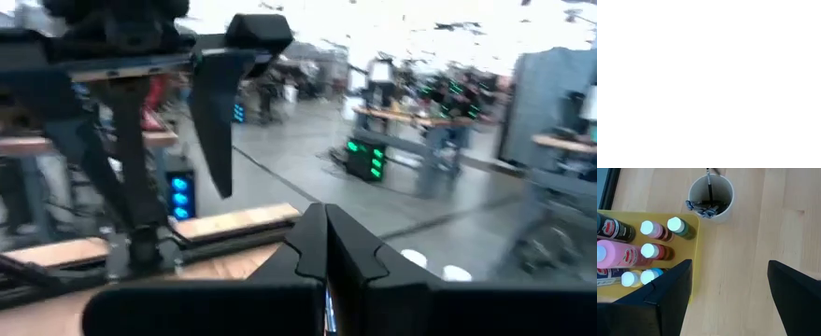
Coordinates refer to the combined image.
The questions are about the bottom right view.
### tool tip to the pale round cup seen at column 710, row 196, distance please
Approximately 27.7 cm.

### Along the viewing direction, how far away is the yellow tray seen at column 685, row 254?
Approximately 43.1 cm.

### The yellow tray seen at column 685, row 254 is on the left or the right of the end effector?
Left.

